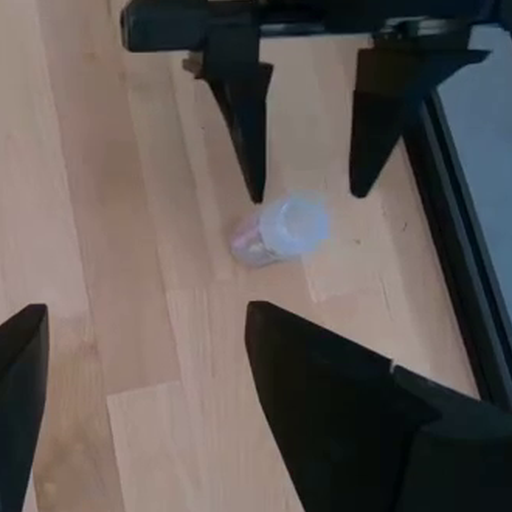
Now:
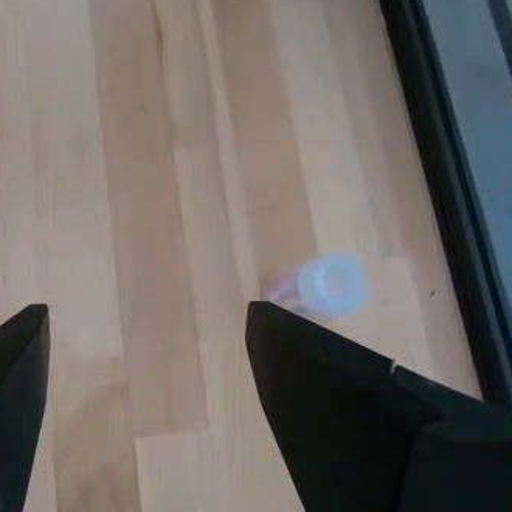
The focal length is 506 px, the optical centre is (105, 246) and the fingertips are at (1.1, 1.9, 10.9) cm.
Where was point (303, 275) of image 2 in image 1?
[268, 220]
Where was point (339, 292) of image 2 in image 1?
[306, 234]
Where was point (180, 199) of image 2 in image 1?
[139, 149]
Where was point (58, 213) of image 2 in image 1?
[12, 173]
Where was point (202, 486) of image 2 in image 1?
[177, 437]
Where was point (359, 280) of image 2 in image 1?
[321, 219]
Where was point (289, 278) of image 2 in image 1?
[254, 224]
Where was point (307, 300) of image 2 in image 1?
[273, 244]
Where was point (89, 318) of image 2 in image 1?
[52, 278]
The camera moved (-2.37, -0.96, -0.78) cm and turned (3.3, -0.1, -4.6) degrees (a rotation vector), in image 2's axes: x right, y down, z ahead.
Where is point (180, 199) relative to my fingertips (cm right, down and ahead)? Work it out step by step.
Same point in image 1: (139, 149)
Lens distortion: small
Without the rotation = (139, 149) rotated by (-3.3, 0.1, 4.6) degrees = (146, 182)
Shift in x = 146 - 180 = -34 px
Pixels from centre = 146 - 105 = 41 px
Depth = (focal length * move right - pixels from centre * move ahead) / shift = (506 * (-2.37) - 41 * (-0.78)) / (-34) = (-1199.22 - (-31.98)) / (-34) = -1167.24 / (-34) = 34.3 cm
Right of the camera = (x - centre x) * depth / focal length = (180 - 105) * 34.3 / 506 = 5.1 cm
Down from the camera = (y - centre y) * depth / focal length = (199 - 246) * 34.3 / 506 = -3.2 cm
From the fingertips = (right, down, depth) - fingertips = (5.1, -3.2, 34.3) - (1.1, 1.9, 10.9) = (4.0, -5.1, 23.4) cm
Between the fingers? no
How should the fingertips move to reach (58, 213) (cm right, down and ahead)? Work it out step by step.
Same point in image 1: (12, 173)
Lens distortion: small
Without the rotation = (12, 173) rotated by (-3.3, 0.1, 4.6) degrees = (19, 195)
Shift in x = 19 - 58 = -39 px
Pixels from centre = 19 - 105 = -86 px
Depth = (focal length * move right - pixels from centre * move ahead) / shift = (506 * (-2.37) - (-86) * (-0.78)) / (-39) = (-1199.22 - 67.08) / (-39) = -1266.3 / (-39) = 32.5 cm
Right of the camera = (x - centre x) * depth / focal length = (58 - 105) * 32.5 / 506 = -3.0 cm
Down from the camera = (y - centre y) * depth / focal length = (213 - 246) * 32.5 / 506 = -2.1 cm
From the fingertips = (right, down, depth) - fingertips = (-3.0, -2.1, 32.5) - (1.1, 1.9, 10.9) = (-4.1, -4.0, 21.6) cm
Between the fingers? no
